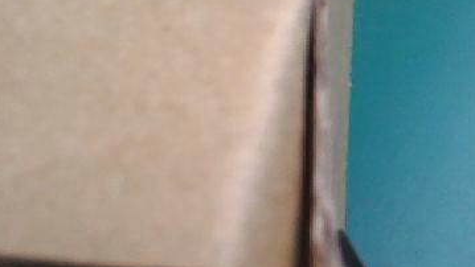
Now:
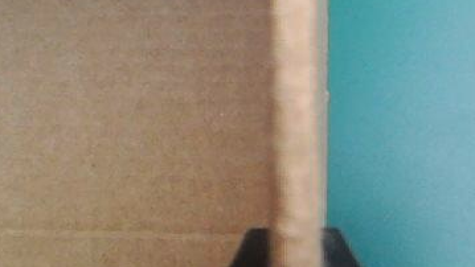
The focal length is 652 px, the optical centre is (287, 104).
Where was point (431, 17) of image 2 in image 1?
out of view
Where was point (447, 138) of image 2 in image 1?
out of view
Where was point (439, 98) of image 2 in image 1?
out of view
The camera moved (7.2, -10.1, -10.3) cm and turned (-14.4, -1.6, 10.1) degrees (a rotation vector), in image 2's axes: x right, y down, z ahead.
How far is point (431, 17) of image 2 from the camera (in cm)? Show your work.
In image 1: out of view, so can't triangulate
Depth ≈ 38.9 cm
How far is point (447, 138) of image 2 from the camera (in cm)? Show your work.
In image 1: out of view, so can't triangulate
Depth ≈ 36.2 cm
